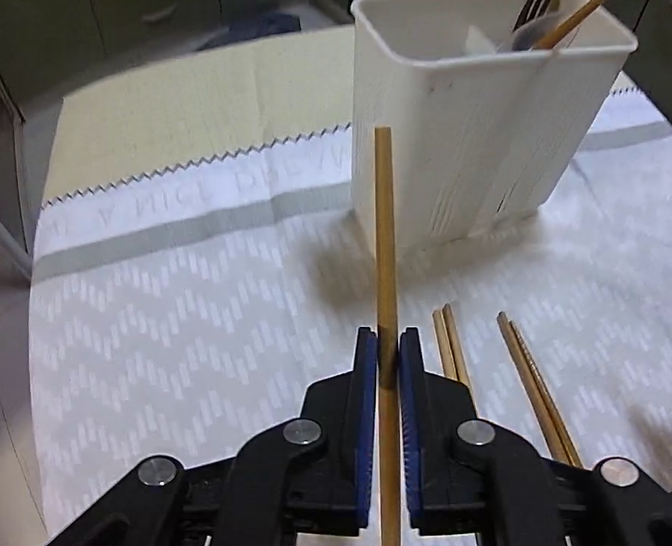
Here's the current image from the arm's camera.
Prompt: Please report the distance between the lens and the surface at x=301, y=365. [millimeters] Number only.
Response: 265

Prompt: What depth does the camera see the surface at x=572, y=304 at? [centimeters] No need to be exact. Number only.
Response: 28

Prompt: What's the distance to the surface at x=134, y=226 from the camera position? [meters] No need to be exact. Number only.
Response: 0.31

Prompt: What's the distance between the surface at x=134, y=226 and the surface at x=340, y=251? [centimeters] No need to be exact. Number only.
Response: 15

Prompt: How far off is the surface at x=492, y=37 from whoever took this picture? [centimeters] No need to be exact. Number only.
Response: 22

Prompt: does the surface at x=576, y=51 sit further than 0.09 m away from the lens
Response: yes

